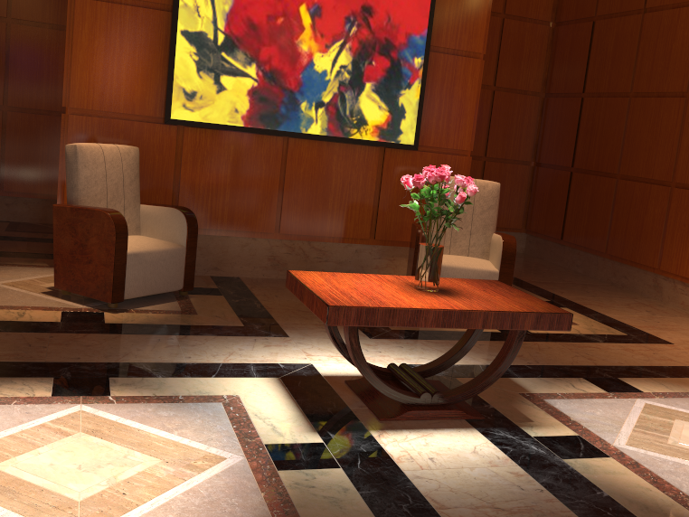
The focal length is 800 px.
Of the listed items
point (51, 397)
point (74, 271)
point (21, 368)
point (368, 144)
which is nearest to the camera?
point (51, 397)

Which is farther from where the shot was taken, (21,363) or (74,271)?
(74,271)

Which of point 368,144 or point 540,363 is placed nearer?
point 540,363

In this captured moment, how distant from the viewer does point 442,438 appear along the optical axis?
11.1 ft

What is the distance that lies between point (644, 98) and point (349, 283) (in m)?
5.00

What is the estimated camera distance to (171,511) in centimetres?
255

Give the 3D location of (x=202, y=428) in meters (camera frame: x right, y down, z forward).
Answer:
(-0.57, 0.68, 3.24)

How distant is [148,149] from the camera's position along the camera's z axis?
590 centimetres

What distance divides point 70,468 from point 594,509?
184 centimetres

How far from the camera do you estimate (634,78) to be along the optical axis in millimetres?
7717

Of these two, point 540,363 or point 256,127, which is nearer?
point 540,363

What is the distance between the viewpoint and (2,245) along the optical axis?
6.57 m

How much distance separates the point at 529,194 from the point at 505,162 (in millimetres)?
513

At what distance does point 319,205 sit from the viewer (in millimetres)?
6366

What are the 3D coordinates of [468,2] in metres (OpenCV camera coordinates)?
(1.00, -2.07, 6.42)

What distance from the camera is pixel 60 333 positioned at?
170 inches

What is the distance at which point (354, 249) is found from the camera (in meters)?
6.56

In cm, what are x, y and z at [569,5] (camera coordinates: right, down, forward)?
(250, -281, 882)

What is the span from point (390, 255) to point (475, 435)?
130 inches

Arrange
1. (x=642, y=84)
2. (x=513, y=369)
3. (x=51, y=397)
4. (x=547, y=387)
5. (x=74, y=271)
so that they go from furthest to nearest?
(x=642, y=84) → (x=74, y=271) → (x=513, y=369) → (x=547, y=387) → (x=51, y=397)

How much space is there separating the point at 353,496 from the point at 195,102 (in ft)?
12.6

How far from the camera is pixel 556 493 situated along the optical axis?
9.71 ft

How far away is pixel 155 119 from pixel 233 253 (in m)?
1.17
